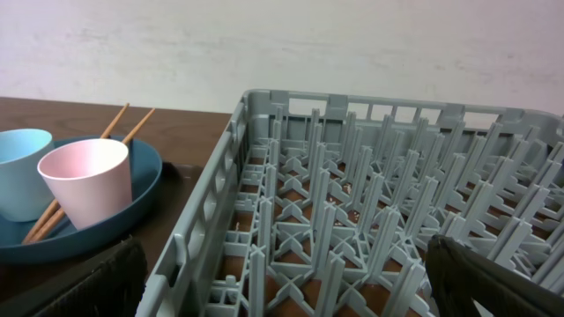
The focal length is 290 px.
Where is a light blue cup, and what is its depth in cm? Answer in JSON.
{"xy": [26, 143], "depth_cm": 31.3}
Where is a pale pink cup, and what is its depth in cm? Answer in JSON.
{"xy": [83, 168], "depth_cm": 30.2}
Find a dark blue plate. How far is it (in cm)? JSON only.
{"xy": [67, 242], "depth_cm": 24.9}
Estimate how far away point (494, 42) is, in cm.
52.1
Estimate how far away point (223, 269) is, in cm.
28.0
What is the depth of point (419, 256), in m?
0.296
